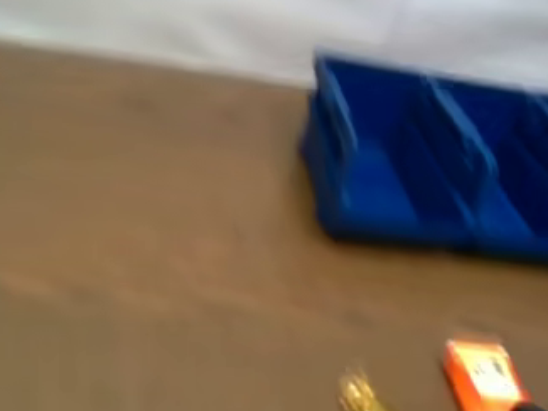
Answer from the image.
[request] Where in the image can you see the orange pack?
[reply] (479, 394)
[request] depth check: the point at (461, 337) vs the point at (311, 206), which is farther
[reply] point at (311, 206)
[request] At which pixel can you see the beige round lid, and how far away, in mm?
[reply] beige round lid not visible
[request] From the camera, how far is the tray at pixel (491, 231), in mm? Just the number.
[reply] 392
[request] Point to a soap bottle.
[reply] not in this picture
